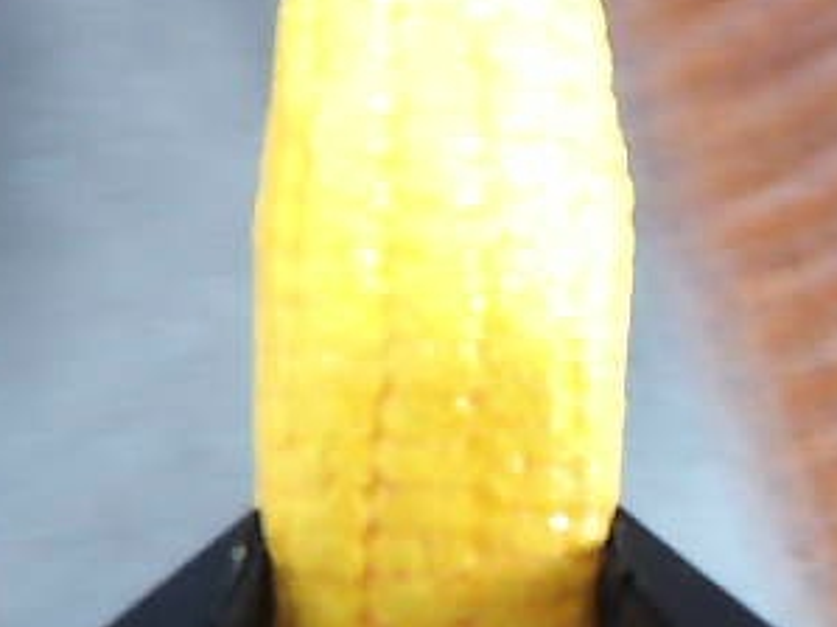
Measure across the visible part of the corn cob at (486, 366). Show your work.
Physical size ~ 3.9 cm
Opposite edges: (257, 355), (626, 373)
Size in the image = sqrt((626 - 257)**2 + (373 - 355)**2) = 369 px
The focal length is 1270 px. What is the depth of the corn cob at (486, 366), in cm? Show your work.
Distance = focal length * physical size / size in the image = 1270 * 3.9 / 369 = 13.4 cm
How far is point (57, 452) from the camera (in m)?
0.35
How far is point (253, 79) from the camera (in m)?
0.40
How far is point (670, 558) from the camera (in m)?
0.14
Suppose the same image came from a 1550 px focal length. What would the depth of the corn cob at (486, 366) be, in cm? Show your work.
Distance = focal length * physical size / size in the image = 1550 * 3.9 / 369 = 16.4 cm
